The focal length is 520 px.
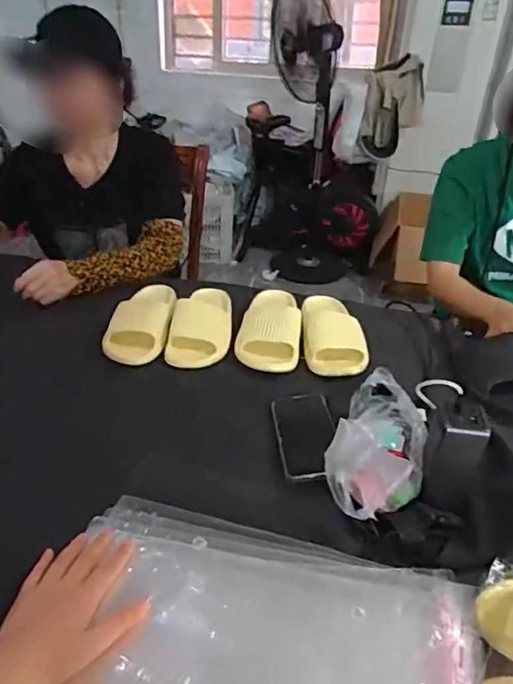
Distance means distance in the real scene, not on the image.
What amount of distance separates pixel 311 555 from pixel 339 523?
0.104 meters

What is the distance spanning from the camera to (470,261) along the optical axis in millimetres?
1162

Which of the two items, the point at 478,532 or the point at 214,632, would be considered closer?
the point at 214,632

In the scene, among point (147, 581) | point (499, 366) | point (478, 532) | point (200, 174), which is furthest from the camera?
point (200, 174)

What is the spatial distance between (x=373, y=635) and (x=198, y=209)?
4.788 feet

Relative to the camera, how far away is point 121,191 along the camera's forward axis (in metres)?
1.445

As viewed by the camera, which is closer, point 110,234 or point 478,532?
point 478,532

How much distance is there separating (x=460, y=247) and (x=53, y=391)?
2.990 ft

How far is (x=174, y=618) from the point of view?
0.463 meters

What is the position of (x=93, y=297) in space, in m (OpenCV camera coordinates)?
(-0.350, -0.095, 1.113)

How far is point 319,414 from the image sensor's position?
76.6cm

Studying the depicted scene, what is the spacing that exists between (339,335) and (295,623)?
0.528 m

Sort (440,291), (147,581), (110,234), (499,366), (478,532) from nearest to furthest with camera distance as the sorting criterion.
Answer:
(147,581), (478,532), (499,366), (440,291), (110,234)

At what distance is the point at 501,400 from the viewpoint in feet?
2.512

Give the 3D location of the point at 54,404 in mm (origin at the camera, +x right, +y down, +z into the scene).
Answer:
(-406, 126, 1035)

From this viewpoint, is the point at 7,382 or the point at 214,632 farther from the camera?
the point at 7,382

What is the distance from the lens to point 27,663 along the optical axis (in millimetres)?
420

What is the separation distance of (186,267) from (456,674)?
4.600ft

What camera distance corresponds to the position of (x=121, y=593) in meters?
0.490

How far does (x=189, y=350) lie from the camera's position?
2.903 feet

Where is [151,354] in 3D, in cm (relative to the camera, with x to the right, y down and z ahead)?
(-17.9, 2.1, 88.1)

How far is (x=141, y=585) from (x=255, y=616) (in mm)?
120

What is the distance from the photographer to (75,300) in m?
1.093
